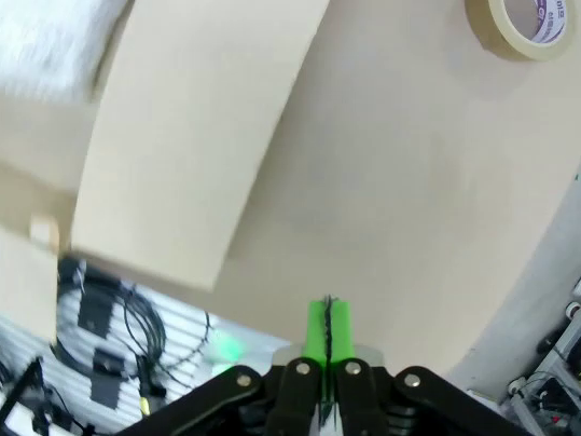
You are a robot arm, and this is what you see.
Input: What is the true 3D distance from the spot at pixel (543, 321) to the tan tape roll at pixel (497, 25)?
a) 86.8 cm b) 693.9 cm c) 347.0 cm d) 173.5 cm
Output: d) 173.5 cm
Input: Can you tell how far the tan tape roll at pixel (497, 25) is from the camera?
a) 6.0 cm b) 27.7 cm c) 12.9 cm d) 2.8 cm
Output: b) 27.7 cm
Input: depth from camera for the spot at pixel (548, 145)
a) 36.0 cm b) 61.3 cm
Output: a) 36.0 cm
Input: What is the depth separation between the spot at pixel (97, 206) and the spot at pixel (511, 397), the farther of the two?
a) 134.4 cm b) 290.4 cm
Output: a) 134.4 cm
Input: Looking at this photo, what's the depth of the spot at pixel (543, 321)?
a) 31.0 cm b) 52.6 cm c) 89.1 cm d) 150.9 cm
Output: d) 150.9 cm
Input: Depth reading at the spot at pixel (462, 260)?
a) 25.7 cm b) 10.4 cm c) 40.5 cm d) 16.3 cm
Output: c) 40.5 cm
